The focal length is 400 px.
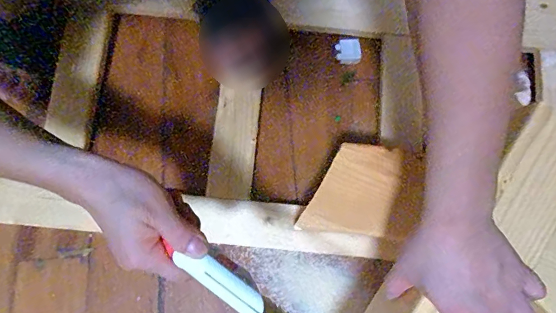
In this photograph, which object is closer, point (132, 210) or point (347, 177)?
point (132, 210)

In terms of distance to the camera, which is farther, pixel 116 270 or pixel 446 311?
pixel 116 270

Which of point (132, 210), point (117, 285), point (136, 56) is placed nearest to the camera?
point (132, 210)

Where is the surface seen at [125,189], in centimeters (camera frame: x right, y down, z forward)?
(-11.7, 2.5, 30.7)

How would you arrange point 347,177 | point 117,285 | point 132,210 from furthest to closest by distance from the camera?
point 117,285 > point 347,177 > point 132,210

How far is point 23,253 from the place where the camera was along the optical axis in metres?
0.53

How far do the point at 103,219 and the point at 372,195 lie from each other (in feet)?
0.91

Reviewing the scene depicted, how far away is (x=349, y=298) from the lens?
1.655 ft

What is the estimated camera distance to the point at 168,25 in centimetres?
58.8

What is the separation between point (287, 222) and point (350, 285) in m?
0.11

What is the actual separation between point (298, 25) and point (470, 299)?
43.0 centimetres

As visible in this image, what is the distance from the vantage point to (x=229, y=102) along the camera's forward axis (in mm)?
550

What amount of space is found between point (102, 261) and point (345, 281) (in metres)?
0.31

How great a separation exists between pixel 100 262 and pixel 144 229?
0.26 meters

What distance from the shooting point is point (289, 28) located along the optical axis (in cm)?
58.9

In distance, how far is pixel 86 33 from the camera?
576mm

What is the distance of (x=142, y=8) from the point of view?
58.1cm

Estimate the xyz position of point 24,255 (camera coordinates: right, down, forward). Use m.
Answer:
(-0.332, 0.130, 0.524)

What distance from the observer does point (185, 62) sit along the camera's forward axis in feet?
1.95

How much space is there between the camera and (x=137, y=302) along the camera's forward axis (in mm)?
502

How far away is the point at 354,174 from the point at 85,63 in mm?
412

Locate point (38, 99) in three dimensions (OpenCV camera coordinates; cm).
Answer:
(-33.5, -7.9, 56.1)

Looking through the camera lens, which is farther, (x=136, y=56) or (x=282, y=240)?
(x=136, y=56)
